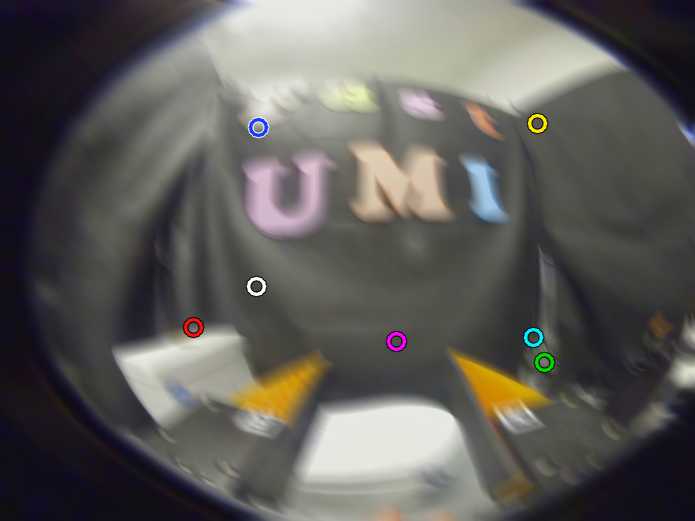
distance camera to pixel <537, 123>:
76.9 cm.
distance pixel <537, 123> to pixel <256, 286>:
164.7 cm.
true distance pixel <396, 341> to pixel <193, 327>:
68.5 cm.
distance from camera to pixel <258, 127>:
81.1 cm.
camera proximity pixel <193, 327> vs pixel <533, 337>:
Pixel <193, 327>.
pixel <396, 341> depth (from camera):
72.2 cm.
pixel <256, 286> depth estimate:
75.9 cm.
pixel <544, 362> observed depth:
81.5 cm.
